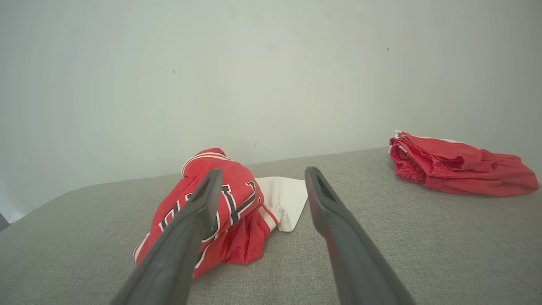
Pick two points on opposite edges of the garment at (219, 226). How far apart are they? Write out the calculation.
Physical size ~ 13.5 cm
Edges: (202, 273), (242, 166)
Apparent size = sqrt((242 - 202)**2 + (273 - 166)**2) = 114 px
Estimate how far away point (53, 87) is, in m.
0.638
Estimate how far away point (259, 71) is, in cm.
57.5
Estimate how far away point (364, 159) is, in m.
0.425
